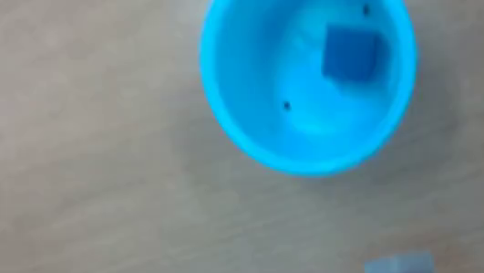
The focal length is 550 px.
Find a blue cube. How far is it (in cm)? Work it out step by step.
Position in the image: (351, 48)
Endpoints: (347, 80), (354, 29)
Apparent span = sqrt((354 - 347)^2 + (80 - 29)^2) = 51 px
Actual span: about 2.5 cm
Depth = focal length * actual span / apparent span = 550 * 2.5 / 51 = 27.0 cm
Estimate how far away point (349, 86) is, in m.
0.321
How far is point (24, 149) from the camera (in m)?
0.387
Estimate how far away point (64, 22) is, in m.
0.350
